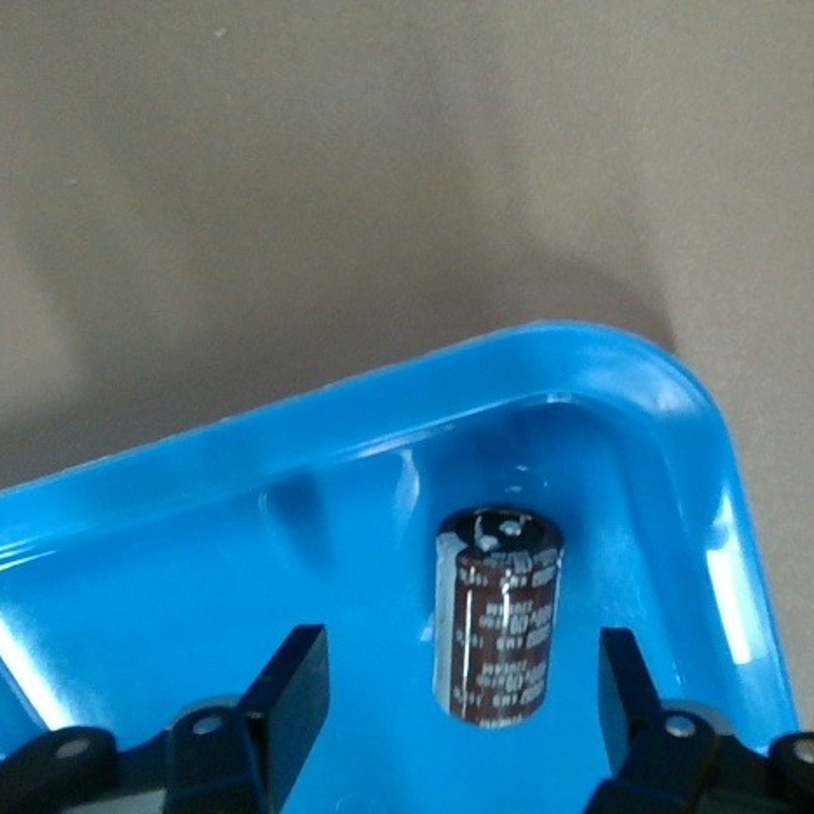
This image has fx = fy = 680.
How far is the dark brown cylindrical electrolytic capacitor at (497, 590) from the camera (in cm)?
16.3
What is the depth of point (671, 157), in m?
0.15
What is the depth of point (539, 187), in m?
0.15
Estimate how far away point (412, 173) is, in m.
0.15
